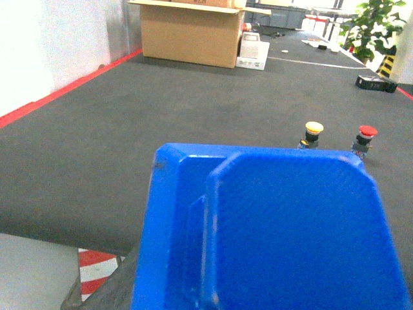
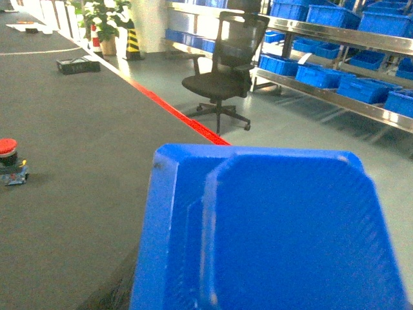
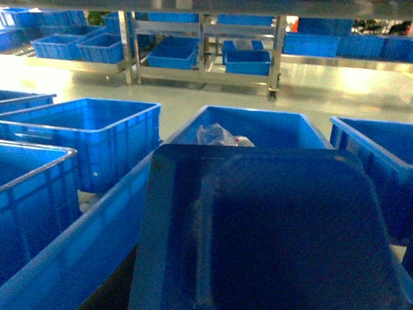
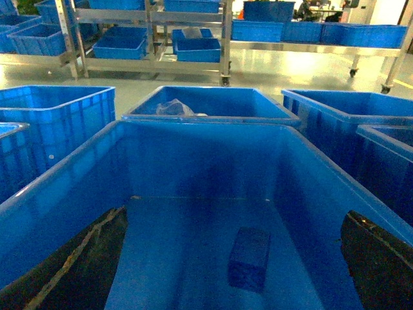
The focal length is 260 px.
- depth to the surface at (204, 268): 36.7 centimetres.
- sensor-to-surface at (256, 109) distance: 85.9 centimetres.
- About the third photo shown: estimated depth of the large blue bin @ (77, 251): 25.9 centimetres.
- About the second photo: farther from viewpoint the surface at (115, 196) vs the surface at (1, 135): The surface at (1, 135).
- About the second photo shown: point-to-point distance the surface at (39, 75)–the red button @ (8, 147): 69.7 centimetres.
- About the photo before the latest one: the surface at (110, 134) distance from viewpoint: 61.8 centimetres.
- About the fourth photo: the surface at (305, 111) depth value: 73.4 centimetres.
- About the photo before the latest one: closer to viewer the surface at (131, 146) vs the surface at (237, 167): The surface at (237, 167).
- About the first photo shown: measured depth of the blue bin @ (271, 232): 6.4 centimetres.
